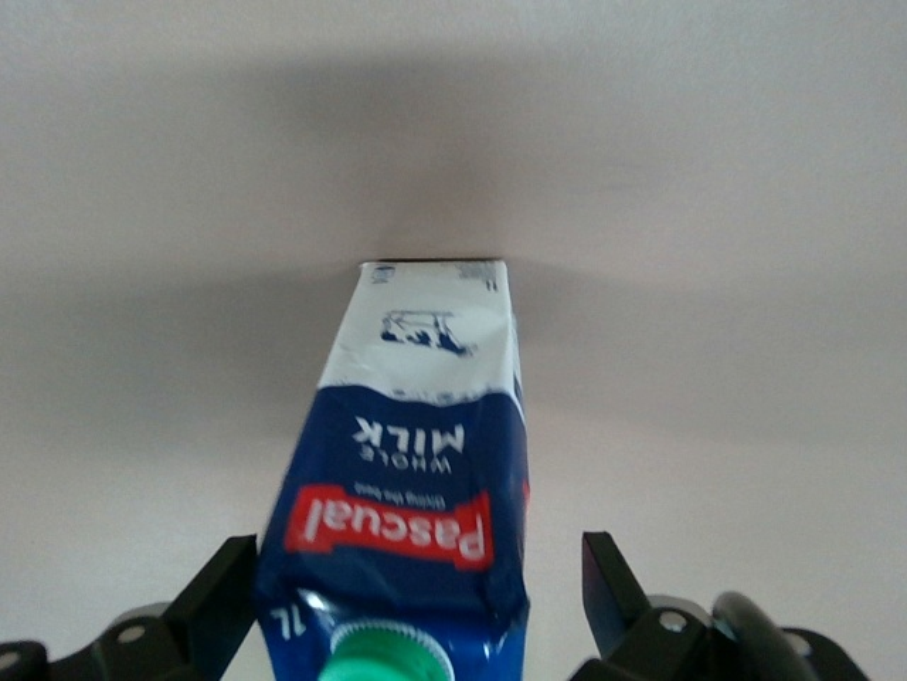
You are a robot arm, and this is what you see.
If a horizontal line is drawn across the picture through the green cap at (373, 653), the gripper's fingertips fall above it.
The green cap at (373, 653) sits 0.04 m from the gripper's fingertips.
